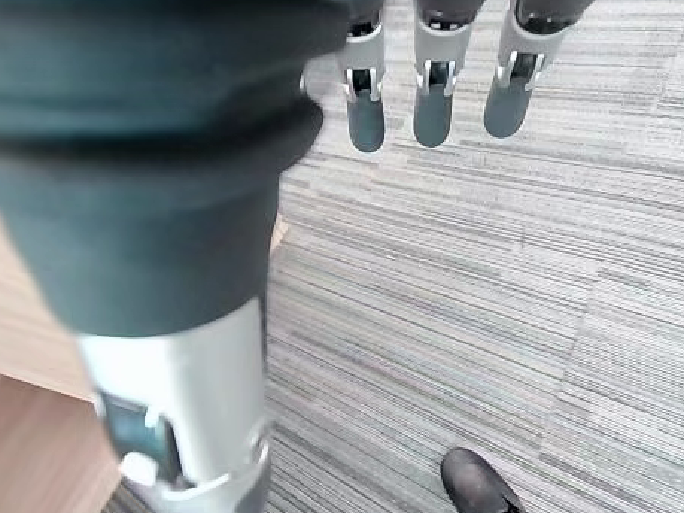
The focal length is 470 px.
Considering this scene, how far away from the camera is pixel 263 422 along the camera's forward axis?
0.09m

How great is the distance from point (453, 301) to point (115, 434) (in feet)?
2.02

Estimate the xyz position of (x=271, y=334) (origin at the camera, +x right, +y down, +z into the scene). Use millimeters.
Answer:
(-110, 123, 730)

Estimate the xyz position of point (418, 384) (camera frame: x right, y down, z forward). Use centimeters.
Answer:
(10.1, 17.0, 62.1)

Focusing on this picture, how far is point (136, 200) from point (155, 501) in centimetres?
5.9

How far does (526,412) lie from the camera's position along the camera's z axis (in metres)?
0.56

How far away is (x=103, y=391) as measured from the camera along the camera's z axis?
7.2cm

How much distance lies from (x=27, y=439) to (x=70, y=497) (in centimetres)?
11.4

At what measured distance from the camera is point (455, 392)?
601 millimetres

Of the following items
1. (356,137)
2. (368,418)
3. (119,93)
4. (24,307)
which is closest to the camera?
(119,93)

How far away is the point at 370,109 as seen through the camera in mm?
176

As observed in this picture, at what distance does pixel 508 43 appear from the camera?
5.56 inches

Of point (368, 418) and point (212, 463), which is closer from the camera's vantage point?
point (212, 463)

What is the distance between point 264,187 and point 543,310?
2.047 feet

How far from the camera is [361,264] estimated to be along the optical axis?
2.432ft

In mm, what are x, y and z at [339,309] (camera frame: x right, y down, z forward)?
(-5, 81, 715)

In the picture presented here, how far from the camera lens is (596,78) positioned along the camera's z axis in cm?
77.8

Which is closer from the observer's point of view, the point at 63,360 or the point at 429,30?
the point at 429,30

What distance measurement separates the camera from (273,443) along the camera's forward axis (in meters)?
0.65

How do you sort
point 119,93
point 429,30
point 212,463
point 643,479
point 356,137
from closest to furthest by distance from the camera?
point 119,93 < point 212,463 < point 429,30 < point 356,137 < point 643,479

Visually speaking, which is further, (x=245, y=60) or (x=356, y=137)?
(x=356, y=137)

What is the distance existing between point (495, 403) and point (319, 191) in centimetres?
46.9

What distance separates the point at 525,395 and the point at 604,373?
3.70 inches
